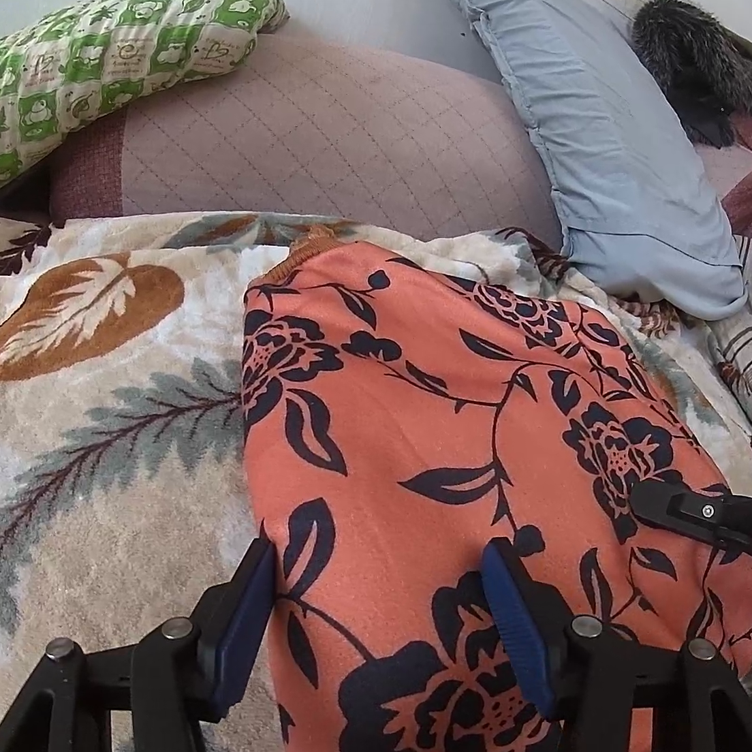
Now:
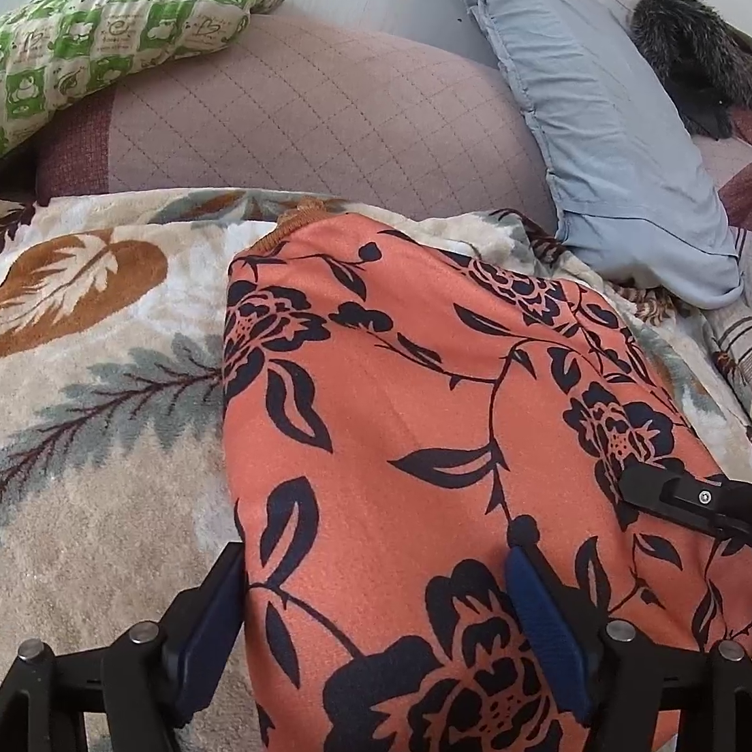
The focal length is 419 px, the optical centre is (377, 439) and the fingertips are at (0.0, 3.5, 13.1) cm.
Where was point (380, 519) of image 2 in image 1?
[389, 534]
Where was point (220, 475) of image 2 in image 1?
[241, 497]
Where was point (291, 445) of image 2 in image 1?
[308, 468]
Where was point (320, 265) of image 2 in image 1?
[332, 295]
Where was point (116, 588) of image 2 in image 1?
[145, 602]
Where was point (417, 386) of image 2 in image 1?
[423, 411]
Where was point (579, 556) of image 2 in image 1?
[582, 565]
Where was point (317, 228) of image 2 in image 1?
[328, 257]
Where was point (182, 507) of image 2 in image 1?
[206, 527]
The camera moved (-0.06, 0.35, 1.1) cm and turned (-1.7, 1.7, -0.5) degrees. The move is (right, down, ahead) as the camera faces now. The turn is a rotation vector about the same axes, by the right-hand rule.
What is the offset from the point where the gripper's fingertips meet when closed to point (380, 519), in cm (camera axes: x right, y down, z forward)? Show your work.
Same point in image 1: (389, 534)
Lens distortion: small
Corrected for the turn = (389, 534) rotated by (1.7, -1.7, 0.5) degrees = (376, 521)
Parallax in x = 376 - 380 = -4 px, too small to triangulate
Depth: about 10.4 cm
Right of the camera = (x - centre x) * depth / focal length = (380 - 377) * 10.4 / 419 = 0.1 cm
Down from the camera = (y - centre y) * depth / focal length = (519 - 439) * 10.4 / 419 = 2.0 cm
Offset = (right, down, depth) - fingertips = (0.1, 2.0, 10.4) - (0.0, 3.5, 13.1) = (0.1, -1.5, -2.7) cm
Between the fingers? no
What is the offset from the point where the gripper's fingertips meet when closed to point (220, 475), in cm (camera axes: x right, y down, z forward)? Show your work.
Same point in image 1: (241, 497)
Lens distortion: small
Corrected for the turn = (241, 497) rotated by (1.7, -1.7, 0.5) degrees = (227, 484)
Parallax in y = 484 - 475 = 9 px, too small to triangulate
Depth: about 15.5 cm
Right of the camera: about -6.1 cm
Down from the camera: about 1.4 cm
Offset = (right, down, depth) - fingertips = (-6.1, 1.4, 15.5) - (0.0, 3.5, 13.1) = (-6.1, -2.1, 2.4) cm
Between the fingers? no
